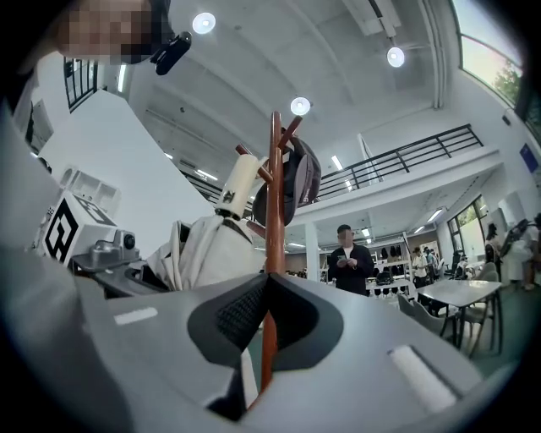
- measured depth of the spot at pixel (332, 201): 2.88 m
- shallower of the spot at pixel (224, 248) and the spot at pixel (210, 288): the spot at pixel (210, 288)
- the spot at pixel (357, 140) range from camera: 3.72 m
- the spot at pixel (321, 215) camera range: 3.03 m
